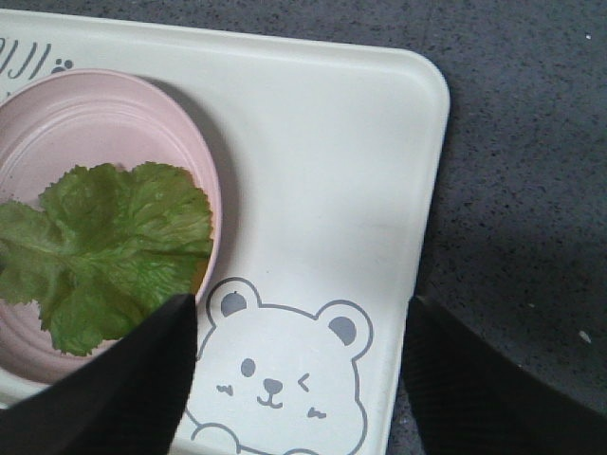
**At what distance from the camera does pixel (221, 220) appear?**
28.2 centimeters.

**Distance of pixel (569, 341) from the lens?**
24.7 centimeters.

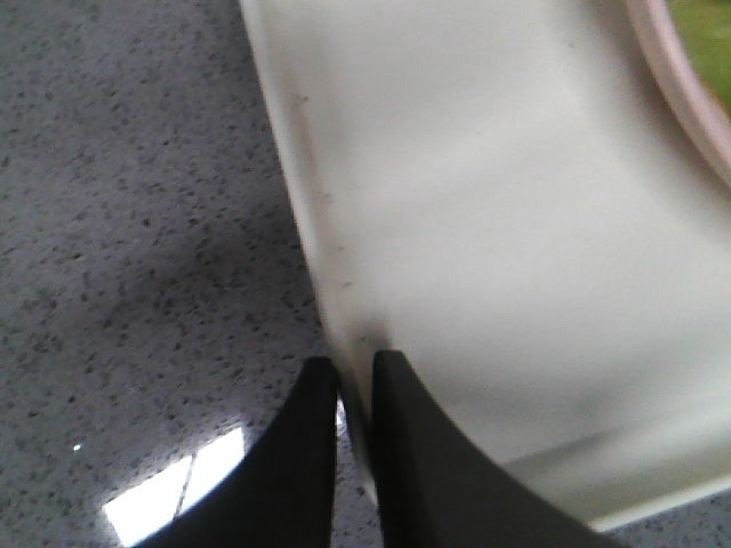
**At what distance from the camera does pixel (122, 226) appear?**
20.1 centimeters.

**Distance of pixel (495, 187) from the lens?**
13.8 centimeters.

